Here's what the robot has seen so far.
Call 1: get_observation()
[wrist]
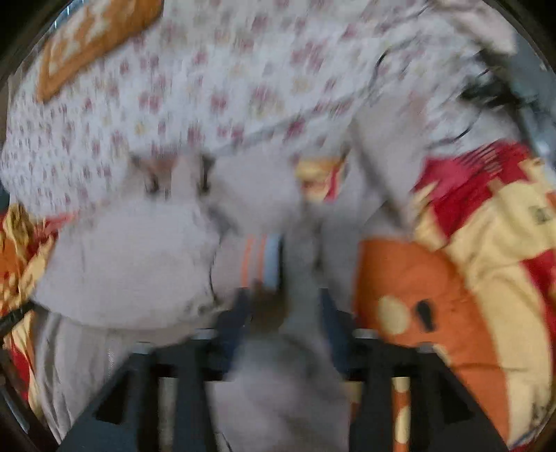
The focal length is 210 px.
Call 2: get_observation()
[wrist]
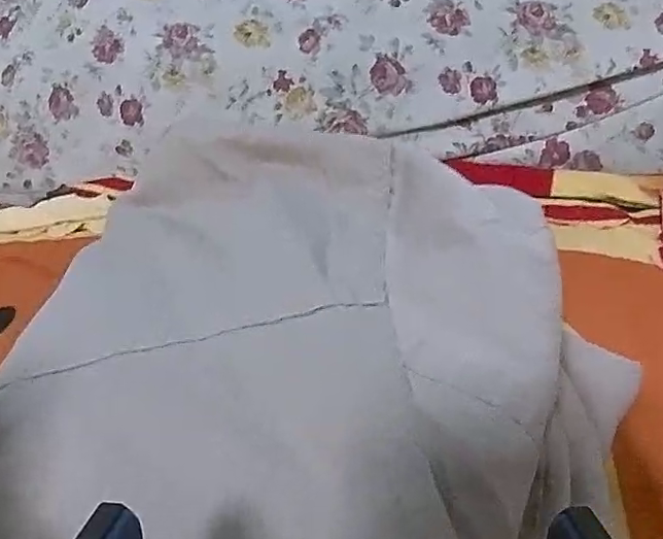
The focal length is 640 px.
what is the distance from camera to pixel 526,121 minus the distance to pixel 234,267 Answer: 201 mm
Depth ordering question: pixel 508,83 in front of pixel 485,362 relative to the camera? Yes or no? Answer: No
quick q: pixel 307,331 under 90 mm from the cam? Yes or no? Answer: No
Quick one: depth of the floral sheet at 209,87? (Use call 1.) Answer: 248 mm
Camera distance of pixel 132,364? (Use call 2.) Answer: 197 mm
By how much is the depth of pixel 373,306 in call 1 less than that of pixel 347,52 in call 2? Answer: 260 mm
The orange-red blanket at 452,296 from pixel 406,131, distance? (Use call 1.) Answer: 195 mm
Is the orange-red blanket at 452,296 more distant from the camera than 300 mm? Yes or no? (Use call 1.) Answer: No
